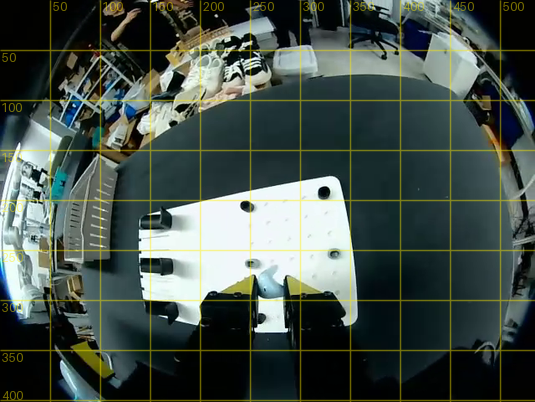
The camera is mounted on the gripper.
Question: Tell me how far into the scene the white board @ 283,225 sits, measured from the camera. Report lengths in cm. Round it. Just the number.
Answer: 18

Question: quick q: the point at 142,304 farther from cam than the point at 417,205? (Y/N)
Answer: Y

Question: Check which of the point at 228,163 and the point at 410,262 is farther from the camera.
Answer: point at 228,163

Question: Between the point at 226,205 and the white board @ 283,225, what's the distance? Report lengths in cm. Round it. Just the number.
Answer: 7

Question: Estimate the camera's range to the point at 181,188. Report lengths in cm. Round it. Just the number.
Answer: 23

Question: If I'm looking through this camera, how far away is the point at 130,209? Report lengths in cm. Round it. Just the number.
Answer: 26

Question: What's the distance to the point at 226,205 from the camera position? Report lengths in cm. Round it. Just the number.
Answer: 20

